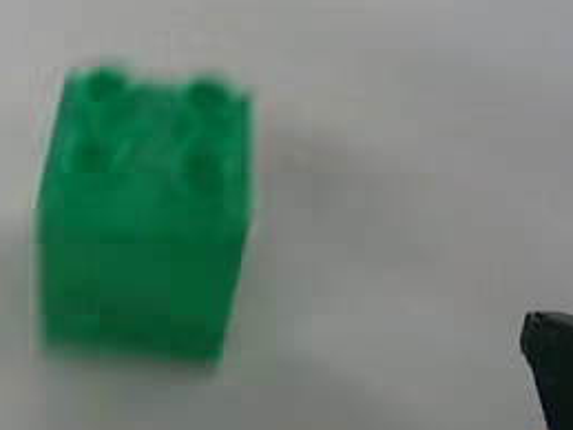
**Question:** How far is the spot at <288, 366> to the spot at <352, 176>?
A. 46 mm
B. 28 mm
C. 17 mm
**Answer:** A.

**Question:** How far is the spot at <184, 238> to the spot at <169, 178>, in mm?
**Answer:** 10 mm

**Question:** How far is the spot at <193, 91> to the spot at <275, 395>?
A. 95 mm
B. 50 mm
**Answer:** B.

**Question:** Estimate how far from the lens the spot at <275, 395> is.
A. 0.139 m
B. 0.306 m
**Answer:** A.

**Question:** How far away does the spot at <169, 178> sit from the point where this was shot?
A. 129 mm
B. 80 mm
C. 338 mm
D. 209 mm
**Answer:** A.

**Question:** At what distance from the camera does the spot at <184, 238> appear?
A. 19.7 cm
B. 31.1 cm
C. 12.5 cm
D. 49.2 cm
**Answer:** C.

